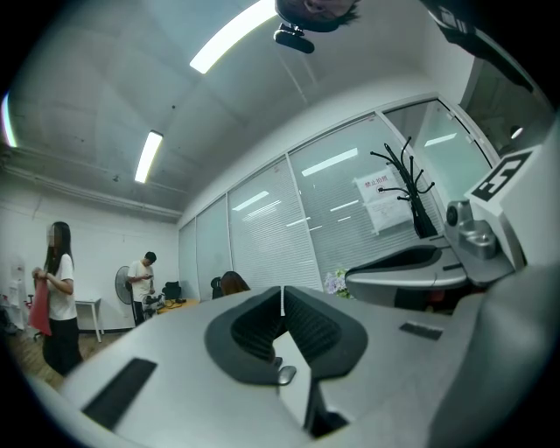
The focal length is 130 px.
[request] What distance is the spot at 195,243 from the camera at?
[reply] The distance between the lens and the spot at 195,243 is 220.5 centimeters.
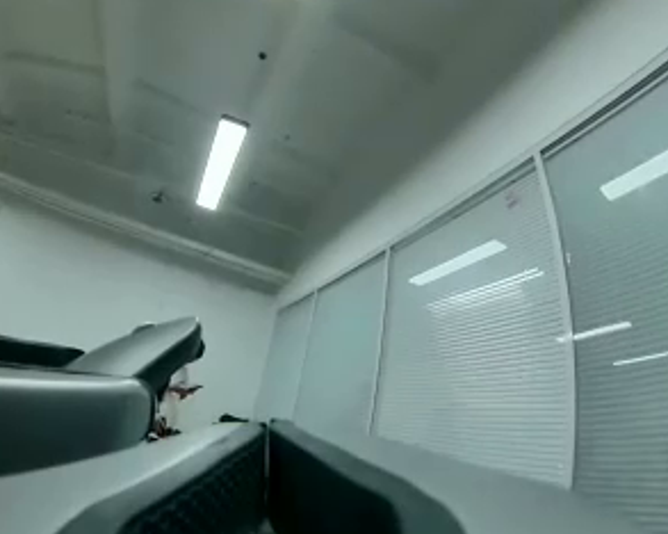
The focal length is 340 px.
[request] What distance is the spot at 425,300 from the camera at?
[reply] The distance between the lens and the spot at 425,300 is 173.6 centimeters.
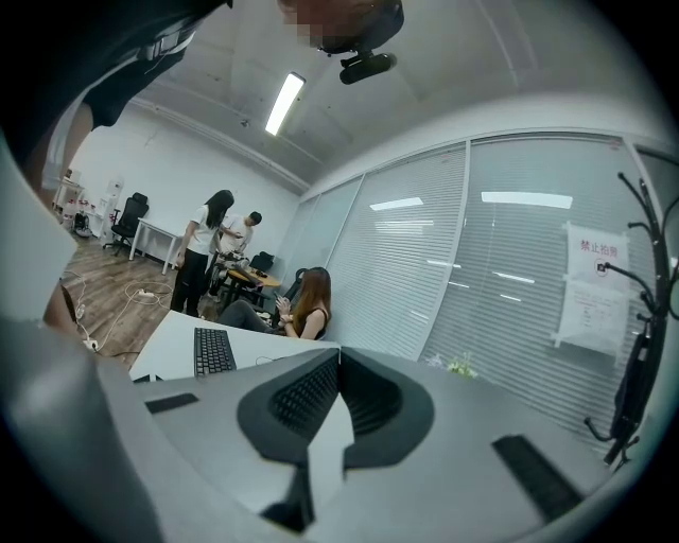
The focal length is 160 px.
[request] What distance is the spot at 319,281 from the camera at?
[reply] The distance between the lens and the spot at 319,281 is 111.4 centimeters.
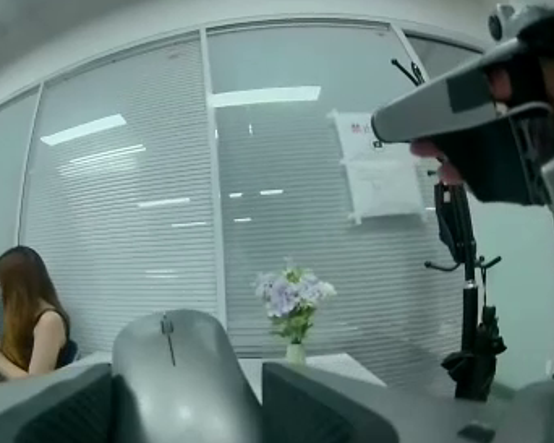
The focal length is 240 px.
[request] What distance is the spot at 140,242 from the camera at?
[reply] The distance between the lens and the spot at 140,242 is 86.1 centimeters.
